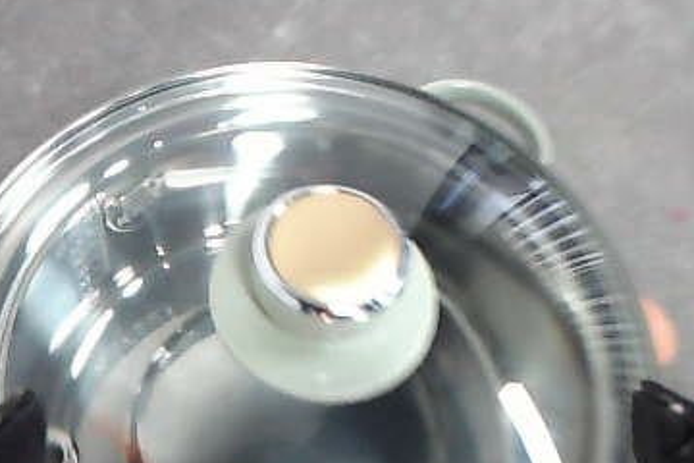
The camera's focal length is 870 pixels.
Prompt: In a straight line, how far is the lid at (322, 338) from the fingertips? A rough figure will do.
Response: 5 inches

